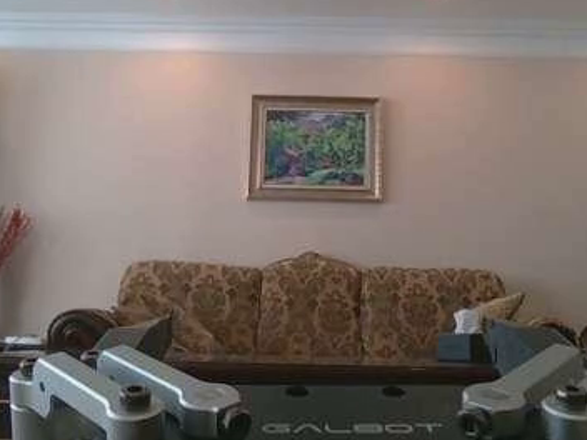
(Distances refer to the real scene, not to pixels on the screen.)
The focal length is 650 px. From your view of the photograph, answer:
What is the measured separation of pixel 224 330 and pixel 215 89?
148.6cm

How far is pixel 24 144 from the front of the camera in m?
3.87

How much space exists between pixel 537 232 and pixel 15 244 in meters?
2.98

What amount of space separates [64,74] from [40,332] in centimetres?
155.0

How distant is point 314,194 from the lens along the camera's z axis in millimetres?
3789

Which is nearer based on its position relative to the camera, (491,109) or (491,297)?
(491,297)

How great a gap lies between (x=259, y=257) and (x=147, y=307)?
1.00 m

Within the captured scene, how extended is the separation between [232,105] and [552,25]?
203.1cm

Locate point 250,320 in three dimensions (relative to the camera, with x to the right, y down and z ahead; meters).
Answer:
(-0.216, 0.512, 3.373)

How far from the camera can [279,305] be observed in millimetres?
3388

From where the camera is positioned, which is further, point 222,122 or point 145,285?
point 222,122

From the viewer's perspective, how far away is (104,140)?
152.42 inches

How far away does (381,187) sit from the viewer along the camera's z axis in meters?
3.79

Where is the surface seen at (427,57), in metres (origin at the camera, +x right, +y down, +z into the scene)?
(0.825, -1.001, 3.947)

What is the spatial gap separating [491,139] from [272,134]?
1.30m

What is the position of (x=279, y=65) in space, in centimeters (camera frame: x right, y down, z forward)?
(-8.6, -94.8, 395.1)

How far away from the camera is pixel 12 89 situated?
393.6cm

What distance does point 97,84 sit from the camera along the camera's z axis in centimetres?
393.7

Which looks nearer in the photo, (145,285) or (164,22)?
(145,285)

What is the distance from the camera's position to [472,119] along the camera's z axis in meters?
3.87

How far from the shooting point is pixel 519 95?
3889mm
